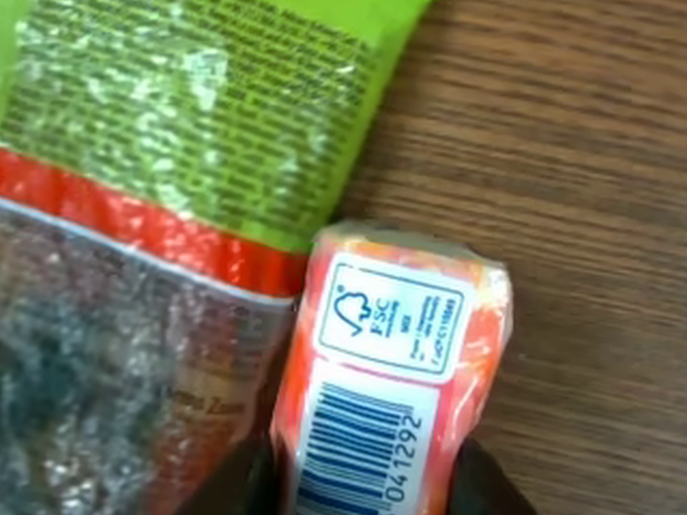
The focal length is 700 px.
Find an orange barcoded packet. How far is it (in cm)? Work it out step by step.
Position in the image: (383, 410)
Edge pixels: (275, 401), (459, 445)
Size in the image = sqrt((459 - 275)**2 + (445 - 401)**2) = 189 px
Physical size ~ 2.3 cm
Depth = focal length * physical size / size in the image = 700 * 2.3 / 189 = 8.5 cm
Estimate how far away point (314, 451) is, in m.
0.084
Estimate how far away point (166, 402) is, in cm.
12.5
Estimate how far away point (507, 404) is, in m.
0.138
